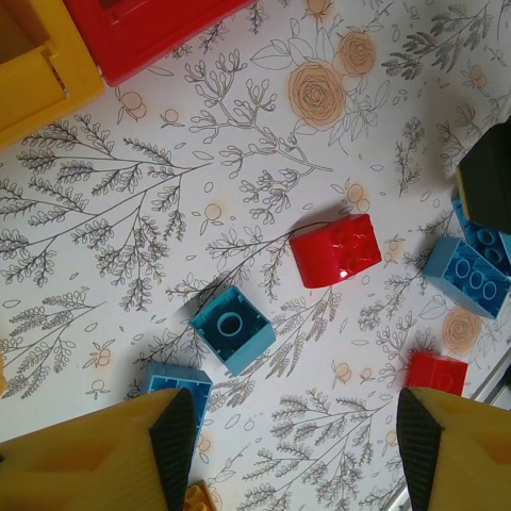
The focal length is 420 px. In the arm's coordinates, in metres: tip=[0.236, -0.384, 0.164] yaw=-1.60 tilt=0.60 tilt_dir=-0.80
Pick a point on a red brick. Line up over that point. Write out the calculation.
Red brick: pixel (335, 250)
Where the gripper would land: (179, 312)
Error right in the picture ≈ 0.087 m
Error up in the picture ≈ 0.032 m
Picture right, in the arm's axes = (cos(yaw), sin(yaw)) = (cos(-1.60), sin(-1.60)) = (-0.029, -1.000)
Picture up, in the arm's axes = (-sin(yaw), cos(yaw)) = (1.000, -0.029)
Move = error right * picture right + error up * picture up = 0.087 * (-0.029, -1.000) + 0.032 * (1.000, -0.029) = (0.029, -0.088) m
Target = tip + move = (0.236, -0.384) + (0.029, -0.088) = (0.265, -0.472) m
Length of the move = sqrt(0.029^2 + (-0.088)^2) = 0.093 m
Lined up already (within 0.02 m)? 0.093 >= 0.02, so no
